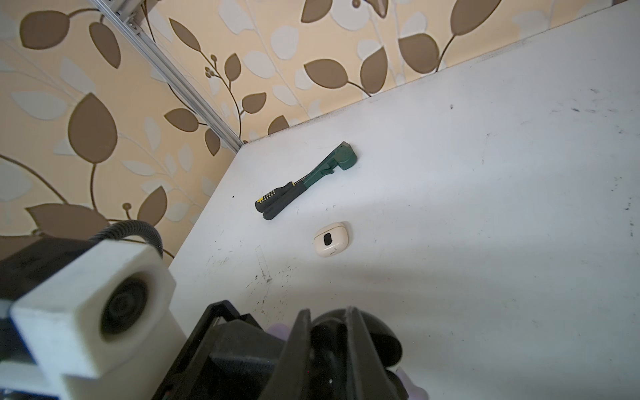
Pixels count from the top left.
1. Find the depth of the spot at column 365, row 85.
It's about 58.2 centimetres away.
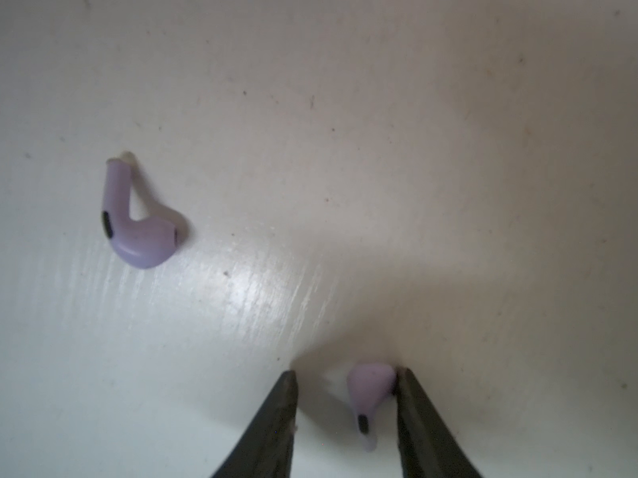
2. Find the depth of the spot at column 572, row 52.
It's about 7.2 centimetres away.
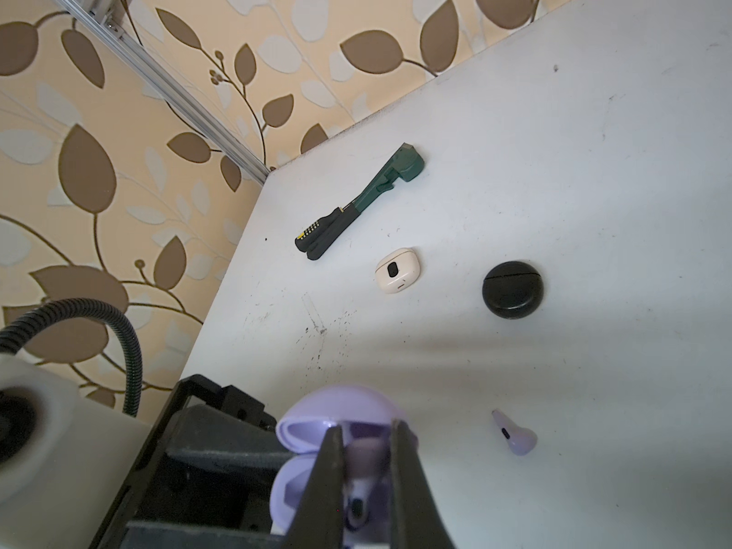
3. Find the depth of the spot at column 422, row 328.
It's about 32.0 centimetres away.
